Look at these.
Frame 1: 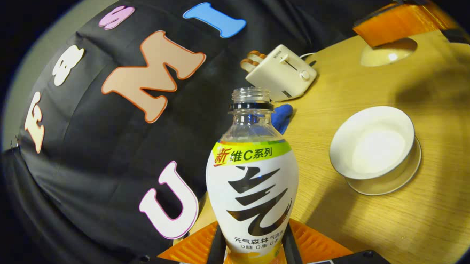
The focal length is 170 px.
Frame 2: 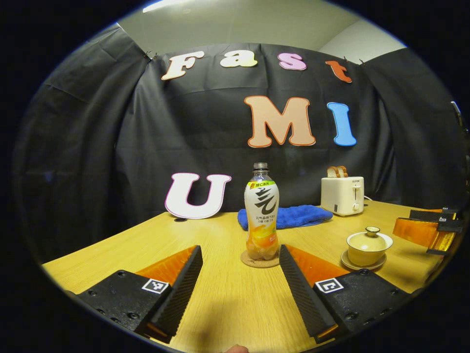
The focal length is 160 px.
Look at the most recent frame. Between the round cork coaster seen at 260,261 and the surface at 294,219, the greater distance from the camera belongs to the surface at 294,219.
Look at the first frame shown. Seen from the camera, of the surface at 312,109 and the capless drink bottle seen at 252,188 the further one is the surface at 312,109.
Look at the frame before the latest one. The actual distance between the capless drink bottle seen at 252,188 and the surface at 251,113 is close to 46 mm.
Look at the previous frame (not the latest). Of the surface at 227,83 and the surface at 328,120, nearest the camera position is the surface at 328,120.
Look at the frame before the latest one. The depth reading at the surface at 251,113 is 95 mm.
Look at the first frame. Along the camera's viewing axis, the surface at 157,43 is 606 mm out.
